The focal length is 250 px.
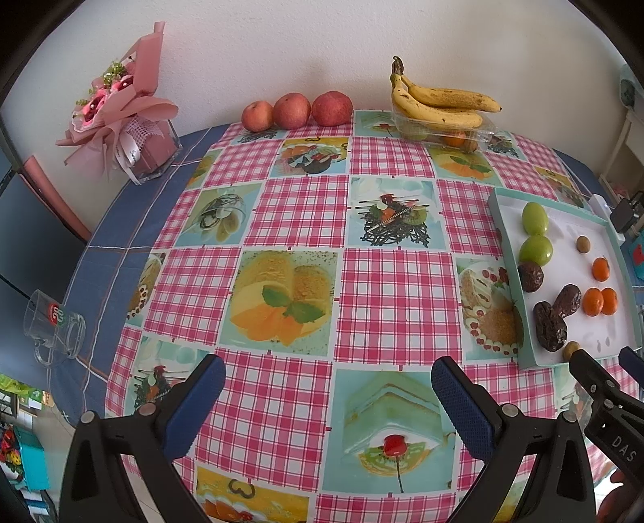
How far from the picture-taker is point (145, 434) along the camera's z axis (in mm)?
47

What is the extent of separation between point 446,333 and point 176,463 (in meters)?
0.31

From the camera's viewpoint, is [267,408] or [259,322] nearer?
[267,408]

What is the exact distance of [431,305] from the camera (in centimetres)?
22.6

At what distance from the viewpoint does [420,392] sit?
0.602 ft

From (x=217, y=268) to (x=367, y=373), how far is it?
20.8 centimetres

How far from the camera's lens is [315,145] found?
38.9 cm

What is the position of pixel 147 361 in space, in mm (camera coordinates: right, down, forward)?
(-210, 114, 224)

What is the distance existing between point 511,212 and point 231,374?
0.40m

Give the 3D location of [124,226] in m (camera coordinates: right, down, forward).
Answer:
(-0.393, -0.081, 0.377)

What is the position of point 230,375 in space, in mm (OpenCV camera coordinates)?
(-90, 109, 211)

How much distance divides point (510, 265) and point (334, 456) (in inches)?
10.23

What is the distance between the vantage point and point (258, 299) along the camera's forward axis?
0.832 feet

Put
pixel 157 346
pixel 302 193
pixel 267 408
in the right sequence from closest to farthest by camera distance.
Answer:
pixel 267 408
pixel 157 346
pixel 302 193

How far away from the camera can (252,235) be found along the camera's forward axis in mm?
302

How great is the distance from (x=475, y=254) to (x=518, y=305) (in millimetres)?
80

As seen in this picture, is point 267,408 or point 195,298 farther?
point 195,298

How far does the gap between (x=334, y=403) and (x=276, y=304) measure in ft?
0.37

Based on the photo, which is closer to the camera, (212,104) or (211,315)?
(211,315)

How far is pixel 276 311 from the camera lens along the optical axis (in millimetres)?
244

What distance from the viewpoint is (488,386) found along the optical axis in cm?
17.3

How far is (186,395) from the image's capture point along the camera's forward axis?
0.07 meters

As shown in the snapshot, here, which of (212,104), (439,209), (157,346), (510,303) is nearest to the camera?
(510,303)
